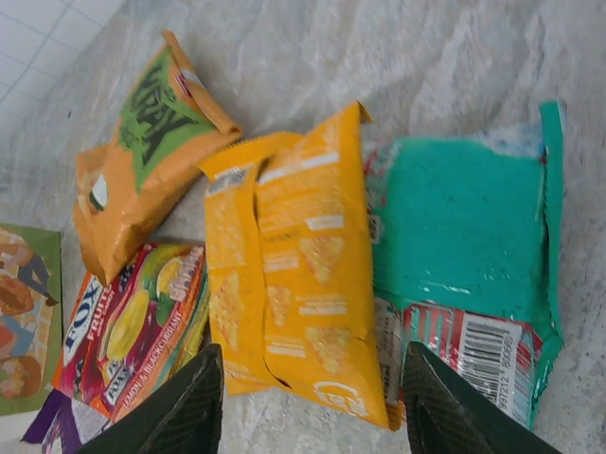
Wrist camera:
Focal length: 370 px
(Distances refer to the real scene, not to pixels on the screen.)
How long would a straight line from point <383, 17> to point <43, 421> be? 404 millimeters
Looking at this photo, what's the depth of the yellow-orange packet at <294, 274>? 159 millimeters
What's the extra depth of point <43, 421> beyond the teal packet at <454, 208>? 170 millimeters
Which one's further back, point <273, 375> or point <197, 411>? point <273, 375>
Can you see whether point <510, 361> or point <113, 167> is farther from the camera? point <113, 167>
